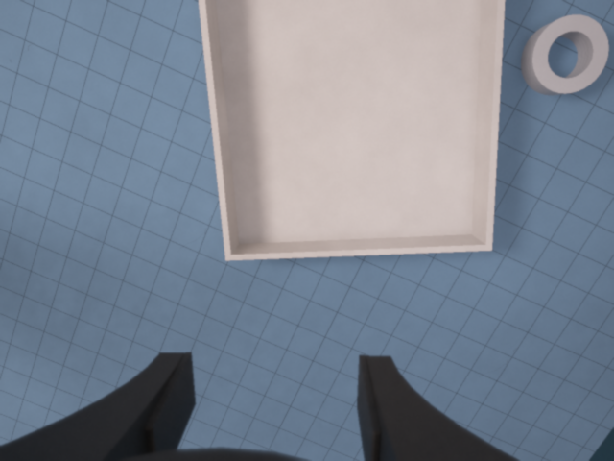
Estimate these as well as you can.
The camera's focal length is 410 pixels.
<question>Which object, the spot at pixel (401, 66) or the spot at pixel (544, 360), has more distance to the camera?</question>
<answer>spot at pixel (544, 360)</answer>
<question>Which object, the spot at pixel (341, 38) or the spot at pixel (98, 274), has more distance to the camera?</question>
<answer>spot at pixel (98, 274)</answer>
<question>Can you tell how far the tray at (354, 124) is from the camera (m)?</question>
<answer>0.334</answer>
<question>The tray at (354, 124) from the spot at pixel (501, 137), distance (m)?</question>
<answer>0.119</answer>
<question>So how far away from us is the spot at pixel (501, 137) in this picture (m)?</question>
<answer>0.334</answer>
<question>Range to the spot at pixel (102, 10) (m)?</question>
<answer>0.326</answer>
<question>What is the distance between the spot at pixel (401, 66) and the spot at pixel (341, 38), measured point to point (m)?</question>
<answer>0.052</answer>
